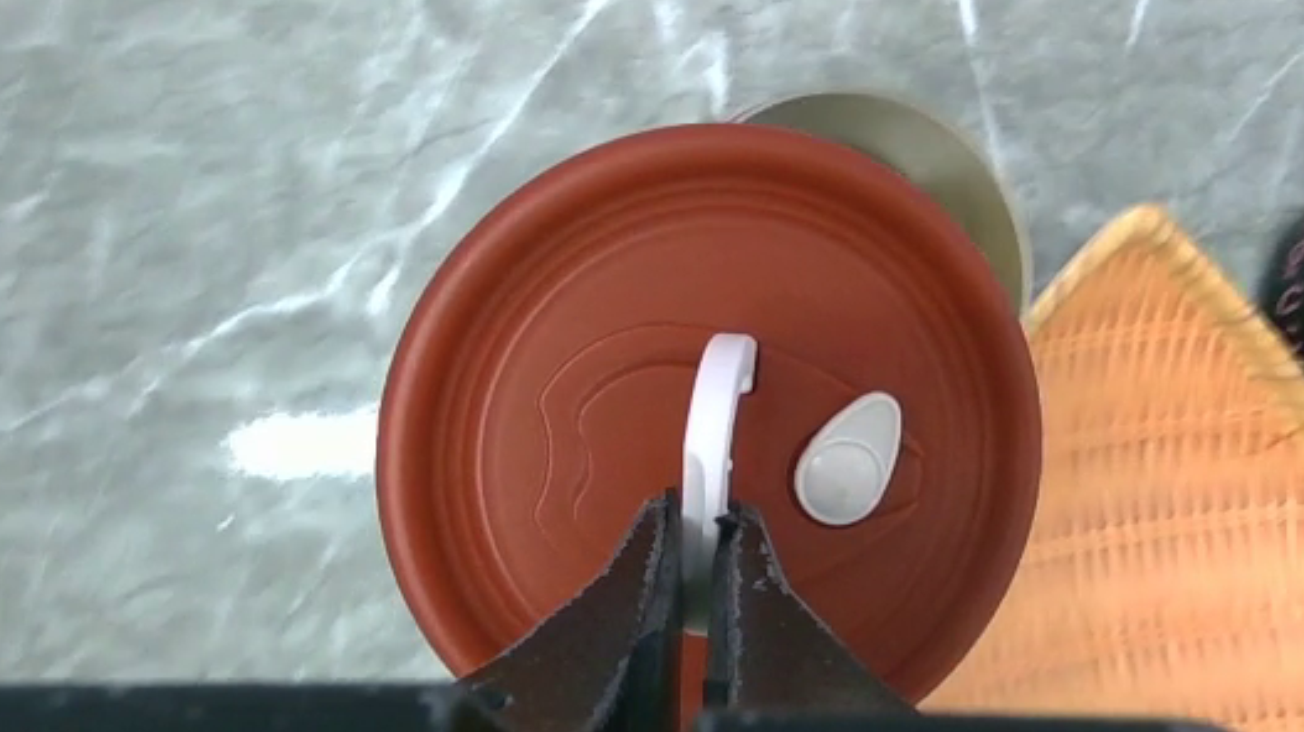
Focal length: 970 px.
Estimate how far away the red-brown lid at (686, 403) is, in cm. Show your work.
True size ≈ 10.6 cm
Opposite edges: (387, 385), (1036, 424)
Apparent size = sqrt((1036 - 387)^2 + (424 - 385)^2) = 650 px
Distance = focal length * true size / apparent size = 970 * 10.6 / 650 = 15.8 cm
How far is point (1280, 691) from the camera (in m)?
0.357
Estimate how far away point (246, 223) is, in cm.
33.5
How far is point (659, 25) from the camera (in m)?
0.355
